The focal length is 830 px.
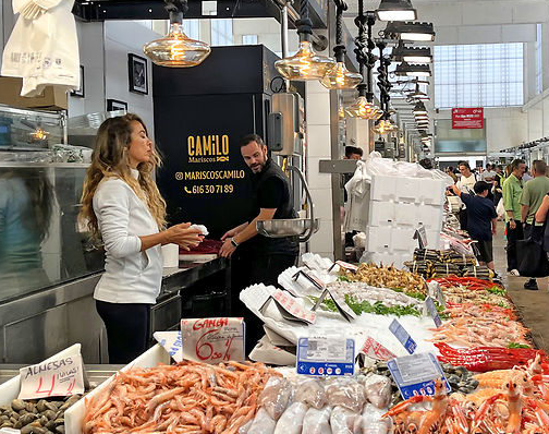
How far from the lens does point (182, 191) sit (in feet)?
30.5

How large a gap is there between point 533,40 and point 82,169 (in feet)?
111

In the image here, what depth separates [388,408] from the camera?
2520 mm

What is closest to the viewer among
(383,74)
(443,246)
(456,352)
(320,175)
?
(456,352)

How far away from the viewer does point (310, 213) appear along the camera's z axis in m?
6.16

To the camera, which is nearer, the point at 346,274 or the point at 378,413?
the point at 378,413

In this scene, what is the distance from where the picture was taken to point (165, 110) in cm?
944

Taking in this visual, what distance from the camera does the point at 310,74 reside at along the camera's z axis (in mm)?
4702

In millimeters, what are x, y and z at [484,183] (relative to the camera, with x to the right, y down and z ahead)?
(2960, -469, 11599)

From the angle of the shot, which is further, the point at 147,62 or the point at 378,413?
the point at 147,62

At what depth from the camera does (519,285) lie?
11.9 metres

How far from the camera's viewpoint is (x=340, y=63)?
554 centimetres

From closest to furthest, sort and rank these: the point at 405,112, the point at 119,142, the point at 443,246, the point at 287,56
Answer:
the point at 119,142, the point at 287,56, the point at 443,246, the point at 405,112

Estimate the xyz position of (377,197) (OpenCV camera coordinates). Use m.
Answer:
(1.01, -0.19, 8.05)

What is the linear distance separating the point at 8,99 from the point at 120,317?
9.95 ft

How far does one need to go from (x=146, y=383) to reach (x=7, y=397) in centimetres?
46

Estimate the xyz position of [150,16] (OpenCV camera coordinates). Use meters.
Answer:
(-1.27, -2.06, 8.52)

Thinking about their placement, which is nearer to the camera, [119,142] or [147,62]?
[119,142]

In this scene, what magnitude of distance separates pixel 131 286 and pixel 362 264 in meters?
3.07

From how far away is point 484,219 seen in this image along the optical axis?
11.3m

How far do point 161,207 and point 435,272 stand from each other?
2742 mm

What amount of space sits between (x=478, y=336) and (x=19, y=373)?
211 cm

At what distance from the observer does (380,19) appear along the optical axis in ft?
29.9
